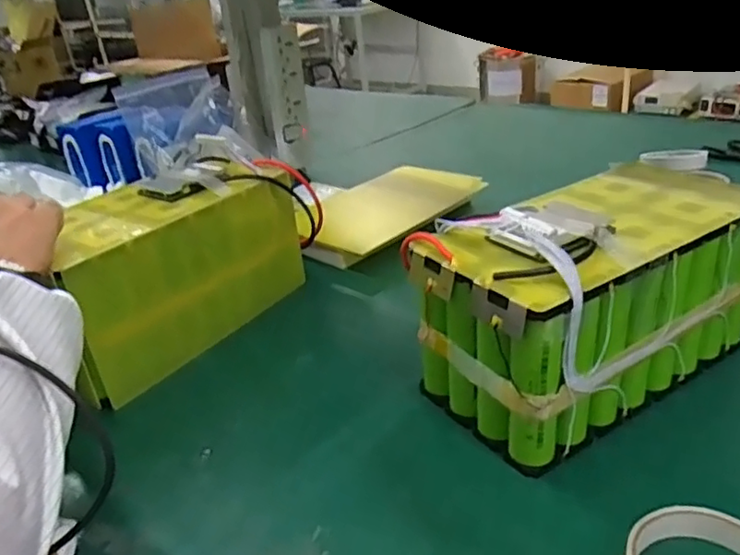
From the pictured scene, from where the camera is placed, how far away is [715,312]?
1.643 ft

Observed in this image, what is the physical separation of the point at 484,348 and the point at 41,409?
280 millimetres

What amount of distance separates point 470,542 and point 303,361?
0.261 metres

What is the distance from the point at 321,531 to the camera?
42.3 cm

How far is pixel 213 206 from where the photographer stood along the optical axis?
61.0 cm

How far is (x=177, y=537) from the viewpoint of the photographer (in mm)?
430

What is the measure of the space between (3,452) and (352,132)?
1057 millimetres

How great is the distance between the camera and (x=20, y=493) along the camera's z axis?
0.943ft

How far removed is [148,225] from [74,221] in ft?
0.214

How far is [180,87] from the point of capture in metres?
0.918

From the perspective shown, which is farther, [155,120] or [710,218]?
[155,120]

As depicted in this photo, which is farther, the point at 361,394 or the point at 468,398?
the point at 361,394

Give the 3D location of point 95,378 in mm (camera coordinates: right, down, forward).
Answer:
(-239, 88, 537)

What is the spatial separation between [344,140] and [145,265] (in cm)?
77.3

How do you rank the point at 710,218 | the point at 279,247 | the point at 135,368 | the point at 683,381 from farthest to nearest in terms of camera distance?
the point at 279,247, the point at 135,368, the point at 683,381, the point at 710,218

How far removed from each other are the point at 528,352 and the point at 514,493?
110mm

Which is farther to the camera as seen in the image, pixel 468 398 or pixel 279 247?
pixel 279 247

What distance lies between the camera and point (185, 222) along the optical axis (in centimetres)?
58.5

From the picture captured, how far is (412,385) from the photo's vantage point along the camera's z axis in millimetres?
553

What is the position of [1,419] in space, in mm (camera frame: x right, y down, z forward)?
(-181, 69, 303)

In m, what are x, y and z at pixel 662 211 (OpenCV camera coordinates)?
(0.230, -0.052, 0.486)

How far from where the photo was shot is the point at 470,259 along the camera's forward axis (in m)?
0.448

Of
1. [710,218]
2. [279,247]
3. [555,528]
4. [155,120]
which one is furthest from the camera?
[155,120]
